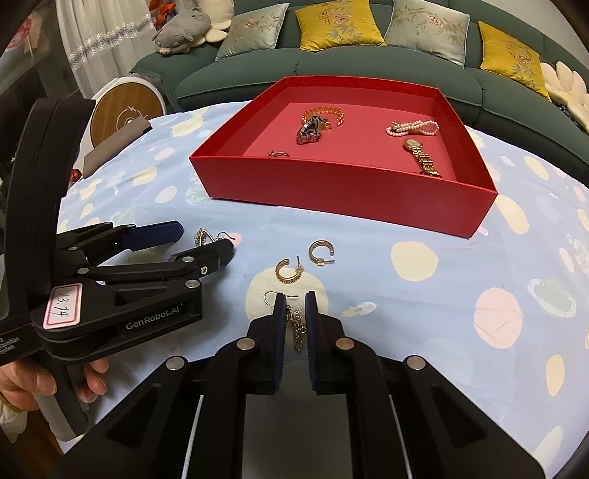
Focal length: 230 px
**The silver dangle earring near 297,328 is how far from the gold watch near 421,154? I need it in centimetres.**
about 20 cm

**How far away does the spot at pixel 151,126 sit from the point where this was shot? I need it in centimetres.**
about 42 cm

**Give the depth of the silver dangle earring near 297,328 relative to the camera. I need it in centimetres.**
about 13 cm

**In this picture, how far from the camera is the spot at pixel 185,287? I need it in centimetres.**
about 9 cm

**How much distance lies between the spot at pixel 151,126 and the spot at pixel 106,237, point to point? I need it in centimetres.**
about 44 cm

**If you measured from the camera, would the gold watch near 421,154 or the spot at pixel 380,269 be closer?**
the spot at pixel 380,269

